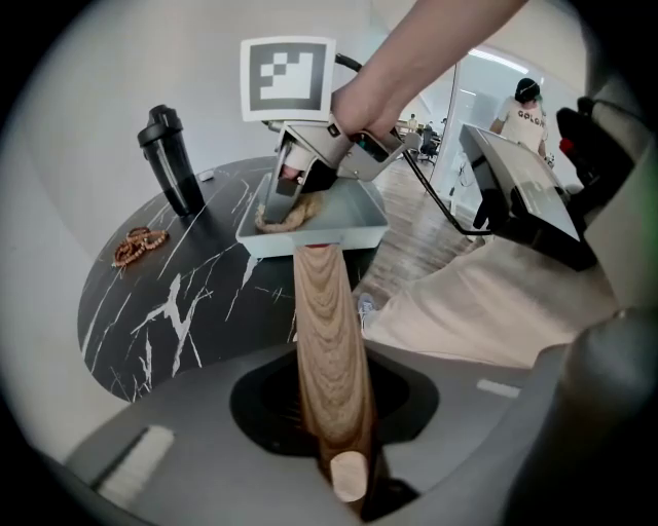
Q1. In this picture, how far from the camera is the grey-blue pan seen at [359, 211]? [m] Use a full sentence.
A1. The camera sees the grey-blue pan seen at [359, 211] at a depth of 0.224 metres.

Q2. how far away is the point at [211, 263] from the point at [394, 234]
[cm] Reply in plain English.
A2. Straight-line distance, the point at [394, 234] to the point at [211, 263]: 138.3 centimetres.

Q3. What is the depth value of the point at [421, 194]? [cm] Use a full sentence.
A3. Looking through the camera, the point at [421, 194] is about 195.9 centimetres away.

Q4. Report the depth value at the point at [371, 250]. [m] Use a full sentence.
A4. Measured from the camera, the point at [371, 250] is 0.176 metres away.

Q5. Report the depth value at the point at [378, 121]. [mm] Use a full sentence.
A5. The estimated depth of the point at [378, 121] from the camera is 100 millimetres.

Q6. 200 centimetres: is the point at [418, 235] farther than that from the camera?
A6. No

